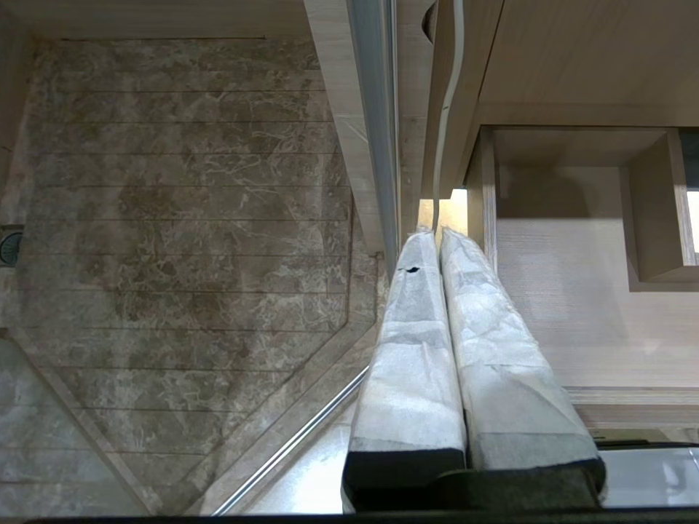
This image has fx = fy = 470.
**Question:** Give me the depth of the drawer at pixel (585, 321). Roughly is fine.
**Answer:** 70 centimeters.

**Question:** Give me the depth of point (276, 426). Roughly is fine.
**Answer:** 93 centimeters.

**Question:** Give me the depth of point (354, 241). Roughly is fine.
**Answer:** 103 centimeters.

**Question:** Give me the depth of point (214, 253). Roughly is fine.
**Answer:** 105 centimeters.

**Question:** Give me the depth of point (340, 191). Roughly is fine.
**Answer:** 106 centimeters.

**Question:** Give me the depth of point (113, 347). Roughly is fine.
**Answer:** 101 centimeters.

